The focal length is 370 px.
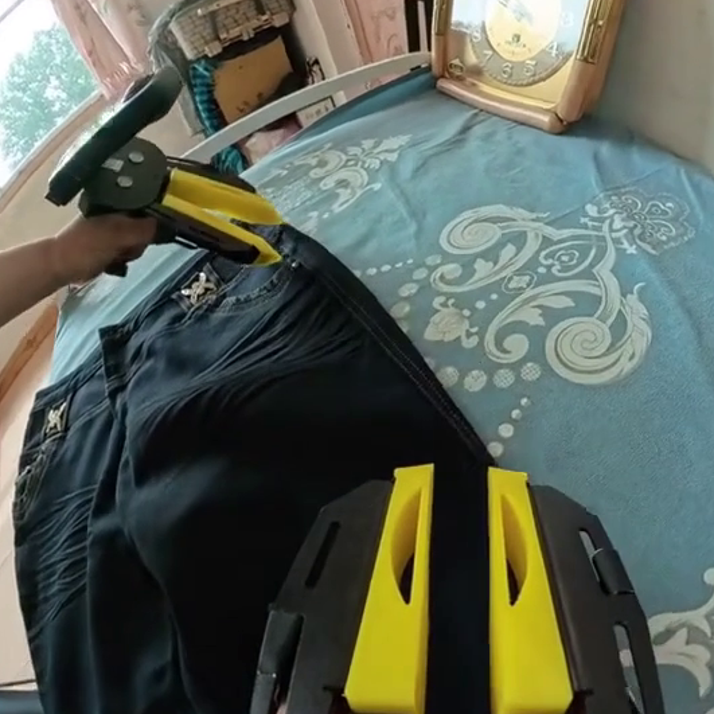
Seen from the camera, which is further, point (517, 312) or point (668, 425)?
point (517, 312)

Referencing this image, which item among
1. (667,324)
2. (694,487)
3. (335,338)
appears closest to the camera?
(694,487)

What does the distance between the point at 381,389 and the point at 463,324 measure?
84 millimetres

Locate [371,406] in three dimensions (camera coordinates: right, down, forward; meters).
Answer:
(0.009, 0.031, 0.238)

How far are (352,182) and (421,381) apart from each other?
1.139ft

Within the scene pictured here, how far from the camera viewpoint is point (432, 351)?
0.898ft

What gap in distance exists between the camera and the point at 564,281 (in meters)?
0.27

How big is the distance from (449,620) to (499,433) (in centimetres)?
11.6

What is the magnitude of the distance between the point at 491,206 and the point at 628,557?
335 millimetres

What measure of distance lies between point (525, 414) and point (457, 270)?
14.8 cm

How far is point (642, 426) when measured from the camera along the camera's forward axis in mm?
181

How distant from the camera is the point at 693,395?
177 millimetres

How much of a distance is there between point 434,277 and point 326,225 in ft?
0.58

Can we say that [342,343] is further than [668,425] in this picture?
Yes

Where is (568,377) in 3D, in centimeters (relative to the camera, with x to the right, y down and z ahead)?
(13.5, 0.7, 22.1)

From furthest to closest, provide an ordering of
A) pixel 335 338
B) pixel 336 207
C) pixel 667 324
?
pixel 336 207, pixel 335 338, pixel 667 324

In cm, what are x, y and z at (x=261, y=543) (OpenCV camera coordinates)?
(-6.5, 11.1, 21.7)

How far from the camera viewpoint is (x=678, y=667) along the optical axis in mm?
93

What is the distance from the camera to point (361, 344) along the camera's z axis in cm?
28.8

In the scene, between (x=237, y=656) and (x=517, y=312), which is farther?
(x=517, y=312)

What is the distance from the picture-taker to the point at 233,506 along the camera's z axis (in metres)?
0.23

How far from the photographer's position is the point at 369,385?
0.828 ft

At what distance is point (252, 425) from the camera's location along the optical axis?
26.1 centimetres
